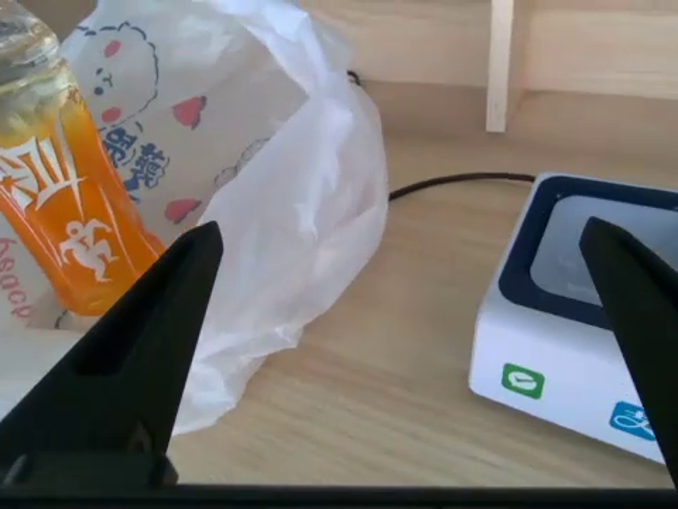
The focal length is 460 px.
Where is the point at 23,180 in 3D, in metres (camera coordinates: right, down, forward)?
(-0.123, -0.029, 0.188)

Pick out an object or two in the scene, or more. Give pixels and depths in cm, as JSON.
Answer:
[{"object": "scanner", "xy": [627, 332], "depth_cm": 9.8}, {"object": "bottle", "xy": [48, 178], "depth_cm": 19.2}]

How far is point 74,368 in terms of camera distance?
7.7 centimetres

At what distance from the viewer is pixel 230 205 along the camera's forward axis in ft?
0.747

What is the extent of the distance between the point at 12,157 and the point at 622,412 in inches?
10.37

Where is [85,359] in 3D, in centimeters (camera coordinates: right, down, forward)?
(-4.1, 1.7, 7.8)

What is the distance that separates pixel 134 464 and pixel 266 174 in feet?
0.608

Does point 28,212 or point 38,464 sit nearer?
point 38,464

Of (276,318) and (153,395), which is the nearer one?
(153,395)

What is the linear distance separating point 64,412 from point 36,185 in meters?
0.155

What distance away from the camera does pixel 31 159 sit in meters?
0.184

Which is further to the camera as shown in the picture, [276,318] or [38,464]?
[276,318]

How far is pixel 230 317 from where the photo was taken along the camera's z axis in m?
0.228

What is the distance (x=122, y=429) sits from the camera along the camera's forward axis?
7.4cm

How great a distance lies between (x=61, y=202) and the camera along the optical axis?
7.90 inches

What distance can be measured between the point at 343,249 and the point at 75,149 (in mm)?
135

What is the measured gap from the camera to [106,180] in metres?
0.212

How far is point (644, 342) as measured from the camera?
91 mm
